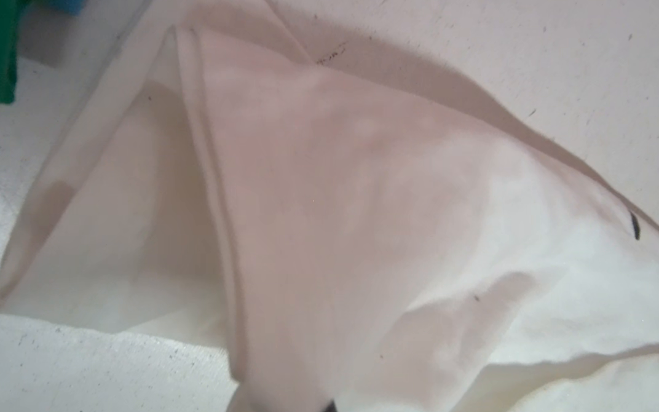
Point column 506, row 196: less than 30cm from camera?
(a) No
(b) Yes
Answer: (b) Yes
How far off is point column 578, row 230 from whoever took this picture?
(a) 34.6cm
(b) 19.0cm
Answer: (b) 19.0cm
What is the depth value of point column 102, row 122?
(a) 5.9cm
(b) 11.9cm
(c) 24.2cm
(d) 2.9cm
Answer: (b) 11.9cm
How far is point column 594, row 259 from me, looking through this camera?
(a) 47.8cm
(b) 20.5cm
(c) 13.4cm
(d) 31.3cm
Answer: (b) 20.5cm
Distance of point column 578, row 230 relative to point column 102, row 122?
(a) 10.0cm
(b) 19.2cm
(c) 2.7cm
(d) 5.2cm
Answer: (b) 19.2cm
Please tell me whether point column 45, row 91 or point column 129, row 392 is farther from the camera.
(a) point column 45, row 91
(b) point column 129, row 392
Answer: (b) point column 129, row 392
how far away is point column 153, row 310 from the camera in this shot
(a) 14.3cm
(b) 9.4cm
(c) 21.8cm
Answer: (a) 14.3cm
